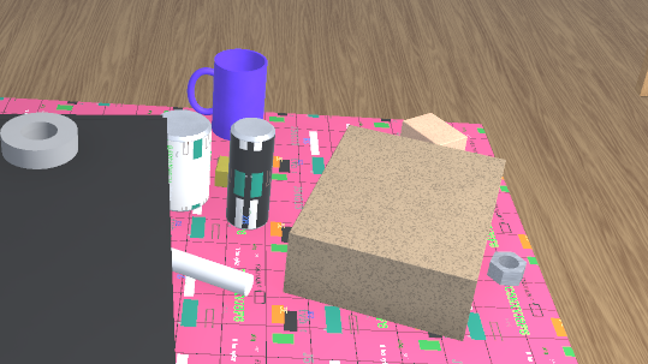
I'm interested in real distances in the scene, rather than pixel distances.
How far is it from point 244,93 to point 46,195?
1.802 ft

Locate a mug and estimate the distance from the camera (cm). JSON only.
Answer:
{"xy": [232, 89], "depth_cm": 128.2}

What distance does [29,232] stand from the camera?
723 mm

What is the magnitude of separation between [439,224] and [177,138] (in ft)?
1.060

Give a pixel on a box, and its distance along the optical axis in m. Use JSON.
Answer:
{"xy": [396, 231], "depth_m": 1.037}

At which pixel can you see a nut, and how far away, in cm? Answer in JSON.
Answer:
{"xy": [506, 268], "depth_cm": 110.8}

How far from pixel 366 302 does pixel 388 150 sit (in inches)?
8.94

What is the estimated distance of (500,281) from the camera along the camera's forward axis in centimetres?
111.0

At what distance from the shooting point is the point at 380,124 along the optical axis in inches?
55.45

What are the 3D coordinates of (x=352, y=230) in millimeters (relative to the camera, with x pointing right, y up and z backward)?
(31, -52, -1031)

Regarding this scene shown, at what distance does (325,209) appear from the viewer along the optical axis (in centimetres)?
105.8

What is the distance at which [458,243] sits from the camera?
3.381ft

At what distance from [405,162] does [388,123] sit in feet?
0.861

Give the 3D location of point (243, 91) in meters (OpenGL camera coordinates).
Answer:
(-0.111, 0.124, -1.284)

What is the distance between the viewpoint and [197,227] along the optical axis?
1147mm

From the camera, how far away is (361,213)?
1059 mm

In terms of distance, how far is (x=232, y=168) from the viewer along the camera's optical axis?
1.111 metres
